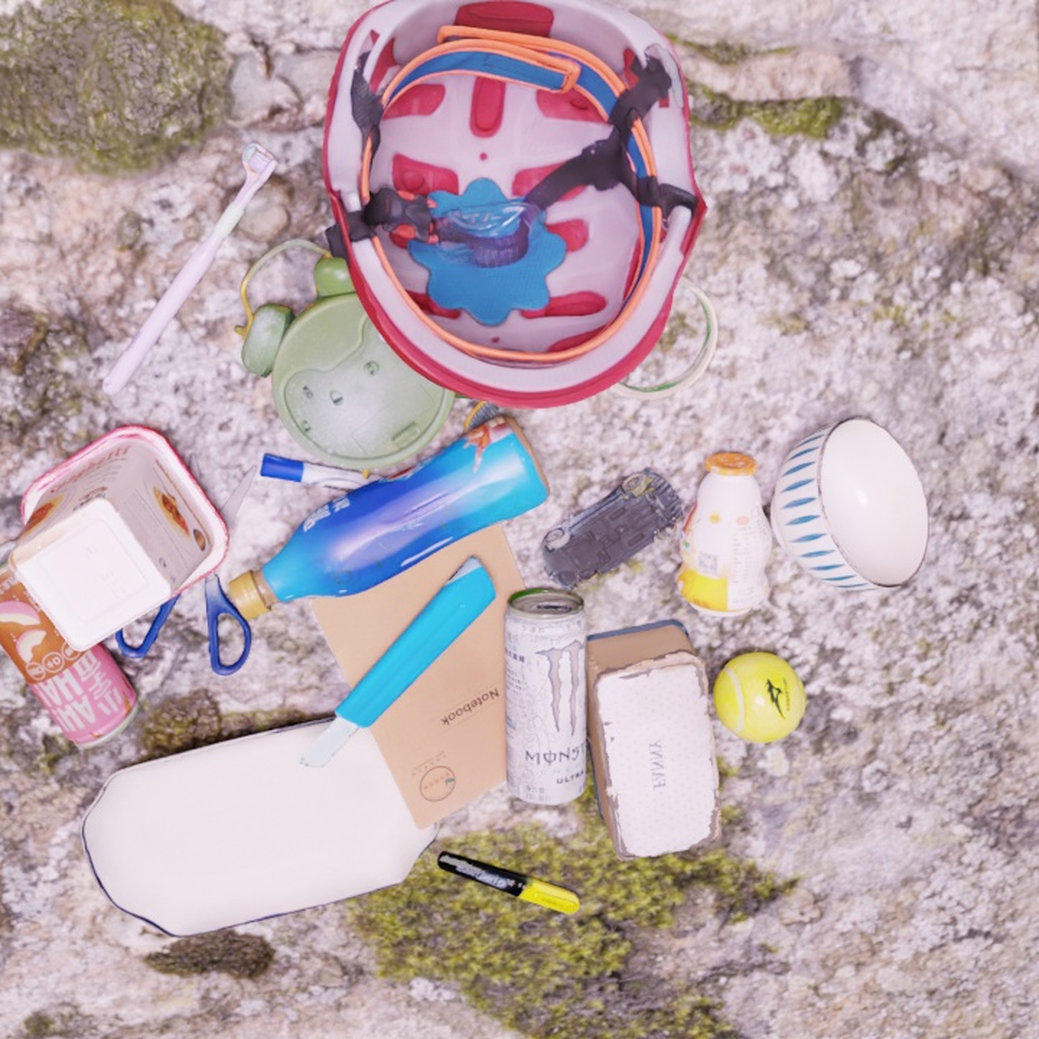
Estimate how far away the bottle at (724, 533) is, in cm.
91.3
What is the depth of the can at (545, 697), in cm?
94.2
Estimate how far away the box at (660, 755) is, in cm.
97.8
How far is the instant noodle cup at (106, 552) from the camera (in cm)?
84.8
